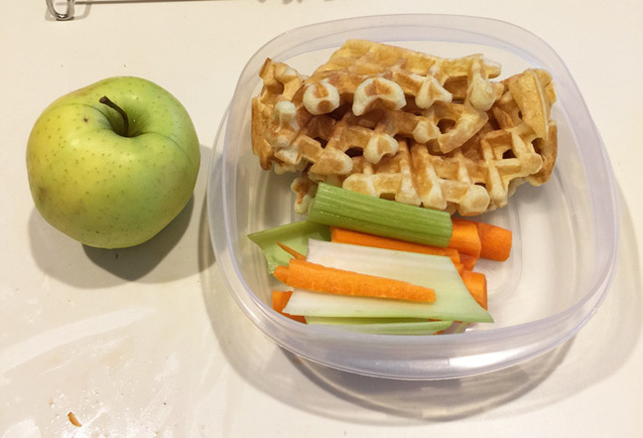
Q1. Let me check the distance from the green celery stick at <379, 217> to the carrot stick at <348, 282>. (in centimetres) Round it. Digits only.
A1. 3

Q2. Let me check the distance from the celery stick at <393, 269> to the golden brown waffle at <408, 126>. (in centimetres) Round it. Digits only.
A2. 6

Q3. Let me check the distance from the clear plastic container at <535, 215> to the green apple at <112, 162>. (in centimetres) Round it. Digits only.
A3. 19

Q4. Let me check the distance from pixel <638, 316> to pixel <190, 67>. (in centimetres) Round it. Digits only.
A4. 25

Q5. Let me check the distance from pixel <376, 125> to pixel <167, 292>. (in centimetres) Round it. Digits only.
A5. 12

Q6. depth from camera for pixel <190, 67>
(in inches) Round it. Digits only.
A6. 16

